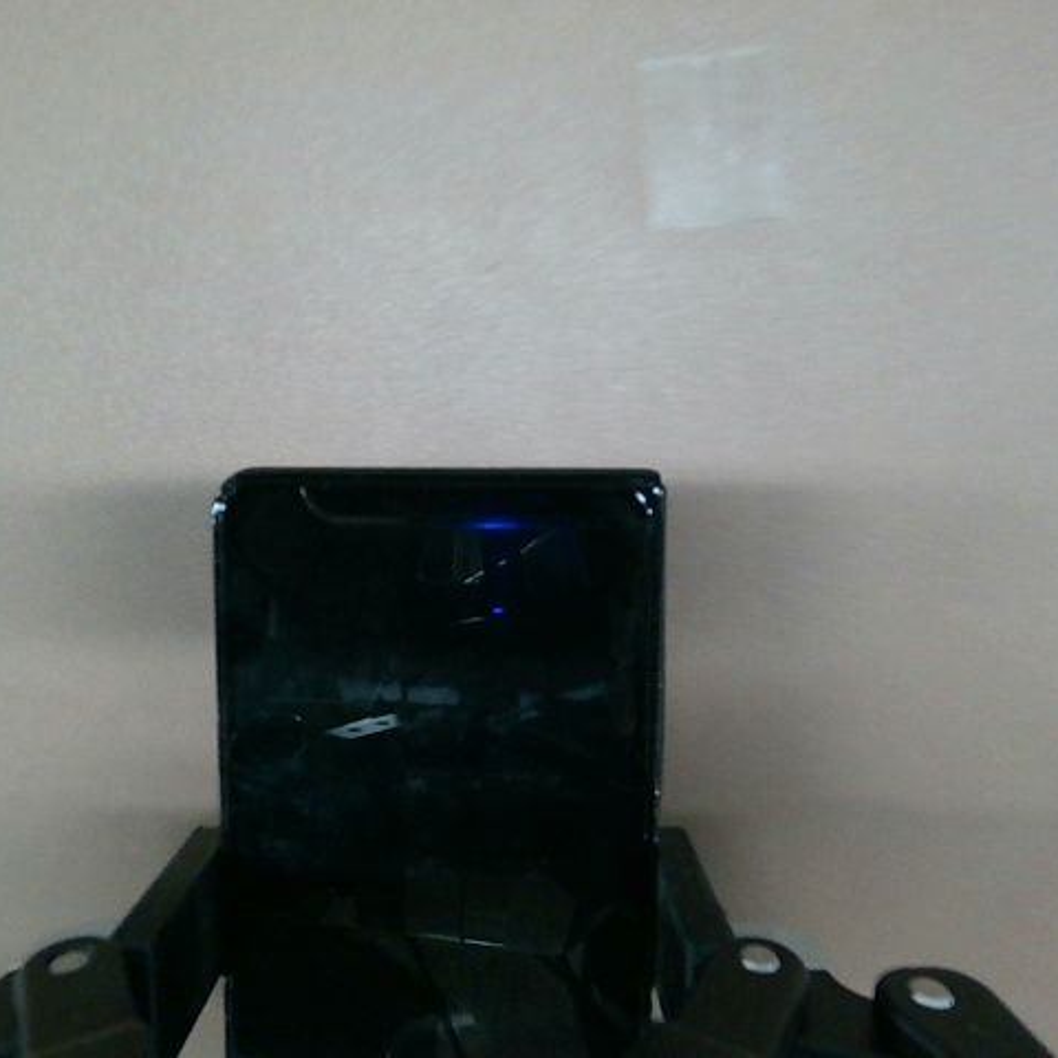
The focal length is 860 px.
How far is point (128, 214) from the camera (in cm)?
15.3
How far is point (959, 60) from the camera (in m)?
0.15
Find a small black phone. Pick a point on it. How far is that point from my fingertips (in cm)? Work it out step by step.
Where the fingertips would meet: pixel (438, 861), depth ≈ 16.4 cm
Small black phone: pixel (437, 638), depth ≈ 12.8 cm
Forward = object depth - fingertip depth = 12.8 - 16.4 = -3.6 cm
Right of the fingertips ≈ 0.2 cm
Down from the fingertips ≈ -4.7 cm
Straight-line distance = sqrt(forward^2 + right^2 + down^2) = sqrt((-3.6)^2 + 0.2^2 + (-4.7)^2) = 5.9 cm
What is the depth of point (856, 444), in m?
0.16
